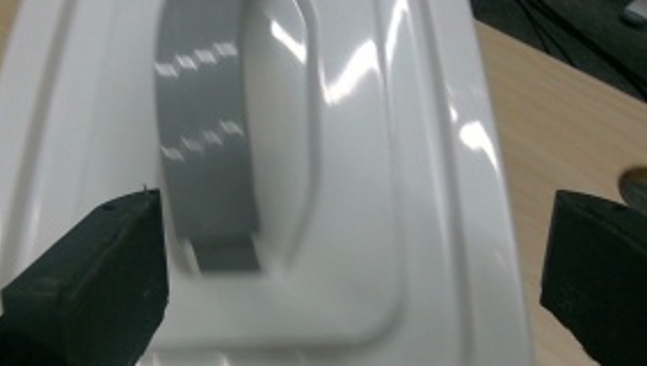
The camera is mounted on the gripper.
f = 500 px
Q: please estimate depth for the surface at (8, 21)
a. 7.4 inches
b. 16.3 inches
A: b.
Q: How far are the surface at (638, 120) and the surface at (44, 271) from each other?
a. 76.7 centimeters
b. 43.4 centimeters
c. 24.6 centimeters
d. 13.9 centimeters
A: b.
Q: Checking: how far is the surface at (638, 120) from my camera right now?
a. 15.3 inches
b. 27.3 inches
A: a.
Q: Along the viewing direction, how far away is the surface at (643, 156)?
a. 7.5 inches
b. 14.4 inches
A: b.
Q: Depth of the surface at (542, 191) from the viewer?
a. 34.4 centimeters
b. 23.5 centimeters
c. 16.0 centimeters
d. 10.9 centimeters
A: a.
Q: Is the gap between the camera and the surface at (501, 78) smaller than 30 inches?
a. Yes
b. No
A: a.
